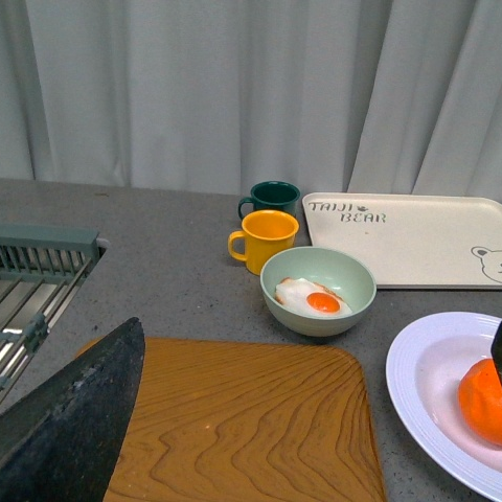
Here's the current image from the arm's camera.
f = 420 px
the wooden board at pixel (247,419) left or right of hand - left
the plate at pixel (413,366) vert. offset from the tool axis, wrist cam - down 24 cm
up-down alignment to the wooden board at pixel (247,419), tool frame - down 25 cm
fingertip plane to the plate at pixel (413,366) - 23 cm
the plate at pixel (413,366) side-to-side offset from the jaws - right 13 cm
